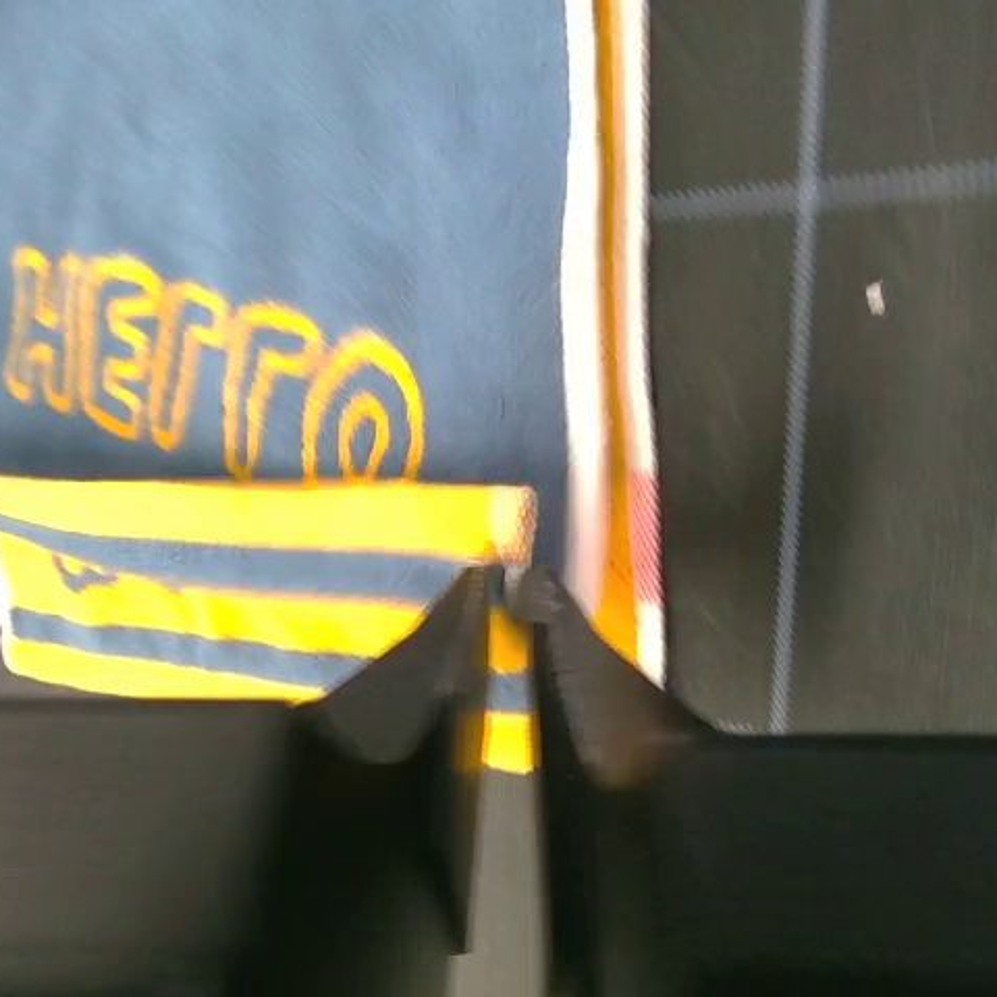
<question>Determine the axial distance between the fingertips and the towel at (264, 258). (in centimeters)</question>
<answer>9.7 centimeters forward.</answer>
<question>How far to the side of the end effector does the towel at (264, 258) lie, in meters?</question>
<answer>0.063 meters to the left, approximately.</answer>
